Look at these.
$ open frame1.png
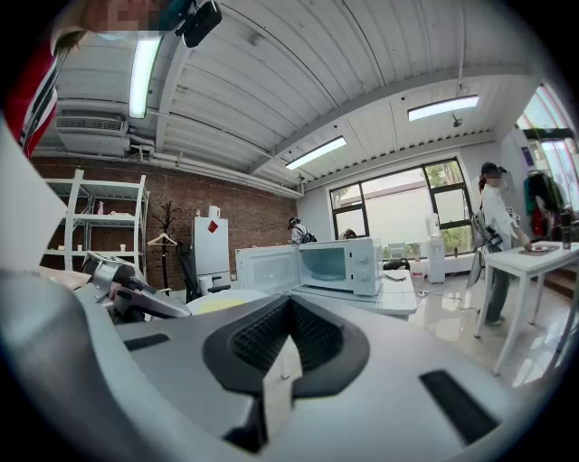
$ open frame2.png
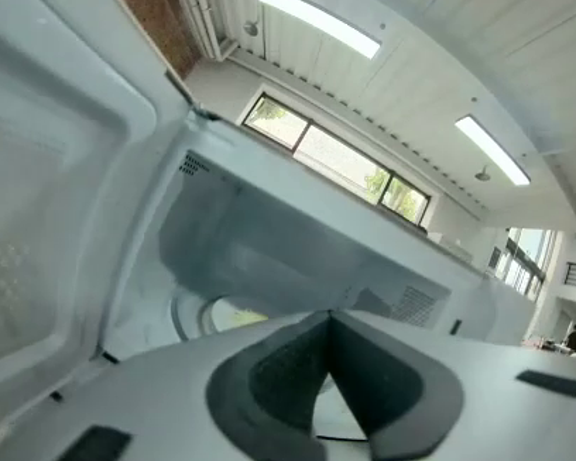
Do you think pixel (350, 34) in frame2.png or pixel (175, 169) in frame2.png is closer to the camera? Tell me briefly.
Pixel (175, 169) in frame2.png, it seems.
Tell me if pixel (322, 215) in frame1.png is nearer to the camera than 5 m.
yes
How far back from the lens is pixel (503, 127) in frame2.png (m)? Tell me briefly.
The camera is 1.32 m from pixel (503, 127) in frame2.png.
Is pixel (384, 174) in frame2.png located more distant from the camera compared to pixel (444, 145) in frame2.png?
yes
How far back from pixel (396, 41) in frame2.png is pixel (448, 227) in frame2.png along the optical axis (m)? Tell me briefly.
Estimated 1.69 m.
